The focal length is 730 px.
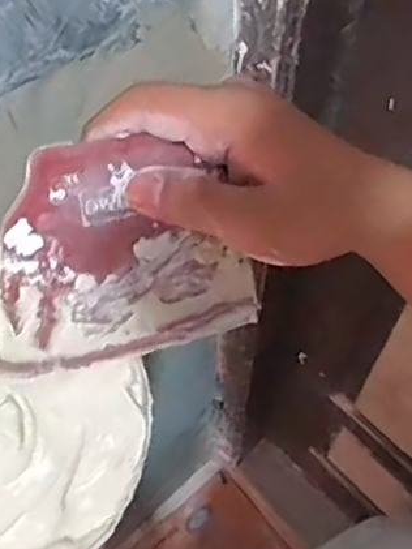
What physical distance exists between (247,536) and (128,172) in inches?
48.65

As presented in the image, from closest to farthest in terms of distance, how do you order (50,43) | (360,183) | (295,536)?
(360,183) → (50,43) → (295,536)

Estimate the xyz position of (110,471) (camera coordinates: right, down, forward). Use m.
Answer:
(-0.043, 0.088, 0.333)

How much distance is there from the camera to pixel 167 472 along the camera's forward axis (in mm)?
1445

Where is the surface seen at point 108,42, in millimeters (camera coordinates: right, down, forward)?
(-61, -145, 447)

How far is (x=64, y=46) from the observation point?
421 mm

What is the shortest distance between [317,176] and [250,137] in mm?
36

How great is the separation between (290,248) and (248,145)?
0.155ft

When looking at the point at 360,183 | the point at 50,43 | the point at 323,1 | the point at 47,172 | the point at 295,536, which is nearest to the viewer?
the point at 47,172

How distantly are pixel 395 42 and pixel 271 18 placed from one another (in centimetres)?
10.6

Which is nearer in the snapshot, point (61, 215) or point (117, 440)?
point (61, 215)

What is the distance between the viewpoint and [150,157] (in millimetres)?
306

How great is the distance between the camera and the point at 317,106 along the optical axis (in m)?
0.61

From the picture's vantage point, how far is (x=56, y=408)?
12.99 inches

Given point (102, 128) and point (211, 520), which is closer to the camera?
point (102, 128)

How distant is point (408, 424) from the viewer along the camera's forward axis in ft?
2.90

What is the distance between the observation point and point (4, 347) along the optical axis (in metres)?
0.31

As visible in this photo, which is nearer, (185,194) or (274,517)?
(185,194)

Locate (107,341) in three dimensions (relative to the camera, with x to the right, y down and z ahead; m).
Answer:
(-0.044, 0.030, 0.331)

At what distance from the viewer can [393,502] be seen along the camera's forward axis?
115.4 centimetres

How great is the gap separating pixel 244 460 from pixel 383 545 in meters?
0.99

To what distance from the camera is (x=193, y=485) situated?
1440 mm

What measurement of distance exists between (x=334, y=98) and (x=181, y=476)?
101.7cm
